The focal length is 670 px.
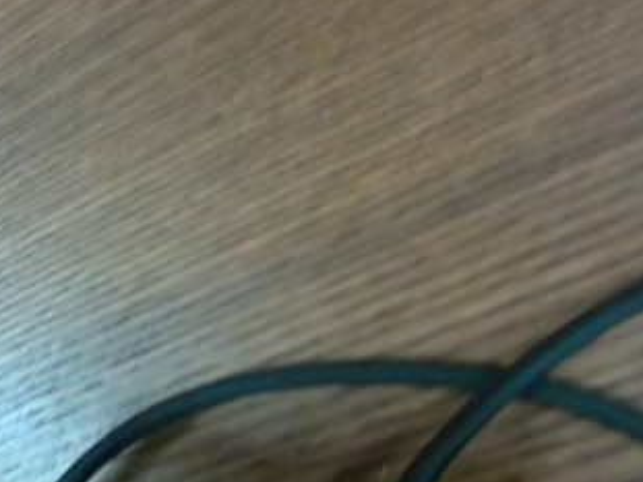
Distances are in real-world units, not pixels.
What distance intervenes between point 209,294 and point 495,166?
5.2 cm

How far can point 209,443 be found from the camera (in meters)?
0.115

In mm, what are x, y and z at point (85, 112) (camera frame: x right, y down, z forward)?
(-48, -26, 133)

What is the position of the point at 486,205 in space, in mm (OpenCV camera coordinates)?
(26, -5, 113)

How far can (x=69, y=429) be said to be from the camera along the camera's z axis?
0.398 ft

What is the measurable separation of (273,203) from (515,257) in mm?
41

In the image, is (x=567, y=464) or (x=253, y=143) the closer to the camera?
(x=567, y=464)

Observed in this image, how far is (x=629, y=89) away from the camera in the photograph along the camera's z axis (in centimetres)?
11.1

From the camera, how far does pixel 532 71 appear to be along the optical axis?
11.5cm

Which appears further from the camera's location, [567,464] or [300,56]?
[300,56]

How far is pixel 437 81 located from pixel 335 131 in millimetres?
18

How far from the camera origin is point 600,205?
0.109m

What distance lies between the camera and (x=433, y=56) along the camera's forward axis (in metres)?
0.119

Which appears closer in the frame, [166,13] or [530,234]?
[530,234]

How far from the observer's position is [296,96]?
0.123 m

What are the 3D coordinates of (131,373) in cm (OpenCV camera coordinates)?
(-3.5, 2.5, 12.1)

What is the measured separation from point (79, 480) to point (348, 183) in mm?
73

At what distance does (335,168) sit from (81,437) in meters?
0.069

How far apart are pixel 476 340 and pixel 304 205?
3.6 cm

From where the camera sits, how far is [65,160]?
0.132m

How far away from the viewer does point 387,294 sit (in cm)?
11.4
